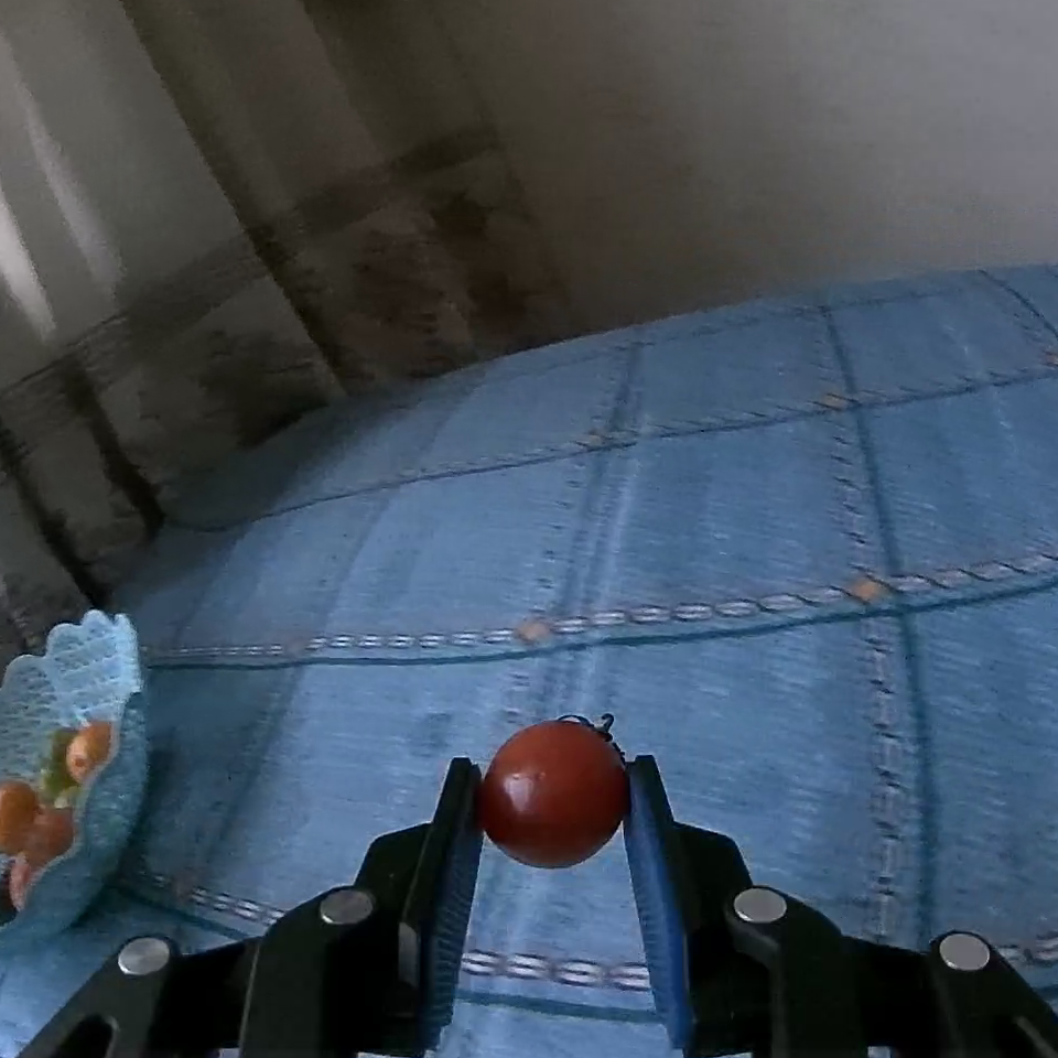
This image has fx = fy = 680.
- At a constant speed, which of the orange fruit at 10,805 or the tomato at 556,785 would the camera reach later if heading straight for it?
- The orange fruit
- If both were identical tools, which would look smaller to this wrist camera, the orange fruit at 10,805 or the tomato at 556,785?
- The orange fruit
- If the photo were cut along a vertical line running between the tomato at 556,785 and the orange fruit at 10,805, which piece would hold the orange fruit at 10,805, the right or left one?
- Left
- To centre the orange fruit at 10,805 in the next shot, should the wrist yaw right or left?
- Left
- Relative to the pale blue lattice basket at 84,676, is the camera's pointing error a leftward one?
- No
